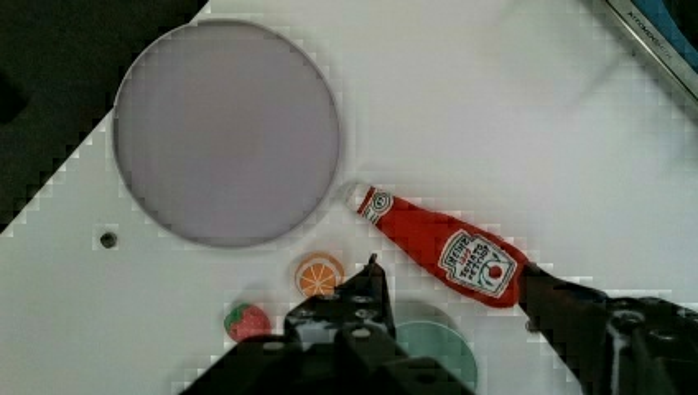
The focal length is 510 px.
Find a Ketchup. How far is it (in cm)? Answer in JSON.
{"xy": [466, 255], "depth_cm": 51.4}
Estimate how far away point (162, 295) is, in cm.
55.1
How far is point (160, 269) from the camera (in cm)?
55.3
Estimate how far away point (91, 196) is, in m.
0.552
